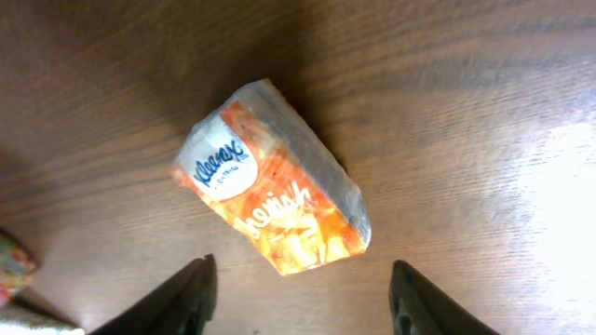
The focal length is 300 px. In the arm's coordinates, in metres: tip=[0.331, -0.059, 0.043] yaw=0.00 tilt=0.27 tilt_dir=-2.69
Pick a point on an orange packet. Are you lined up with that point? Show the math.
Orange packet: pixel (257, 167)
Spot straight below the gripper: (310, 226)
Gap right in the image ~ -0.019 m
Gap up in the image ~ 0.025 m
Image right, in the arm's axes = (cos(yaw), sin(yaw)) = (cos(0.00), sin(0.00)) = (1.000, 0.000)
Image up, in the arm's axes = (-sin(yaw), cos(yaw)) = (0.000, 1.000)
Move = gap right * image right + gap up * image up = -0.019 * (1.000, 0.000) + 0.025 * (0.000, 1.000) = (-0.019, 0.025) m
Goal = tip + move = (0.331, -0.059) + (-0.019, 0.025) = (0.312, -0.034) m
Distance to move = sqrt((-0.019)**2 + 0.025**2) = 0.031 m
Lined up (within 0.02 m)? 0.031 >= 0.02, so no
